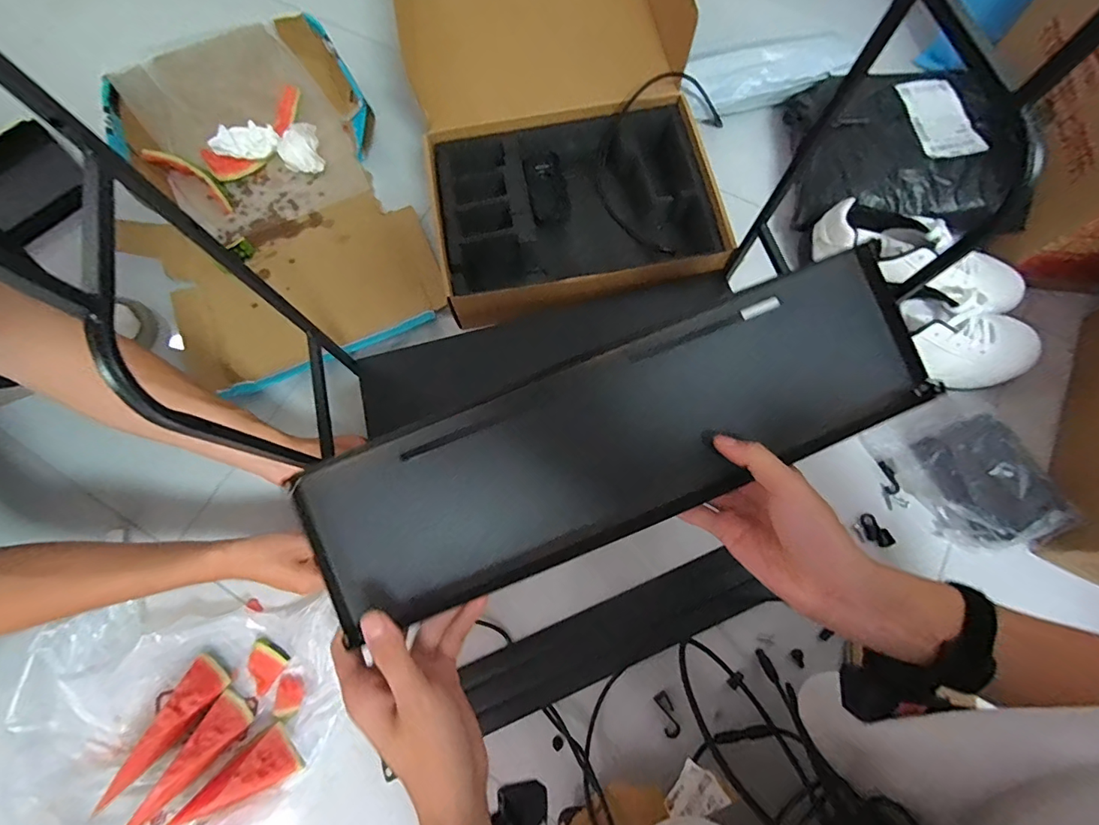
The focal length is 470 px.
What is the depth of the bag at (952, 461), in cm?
54.6
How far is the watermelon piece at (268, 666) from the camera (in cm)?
52.5
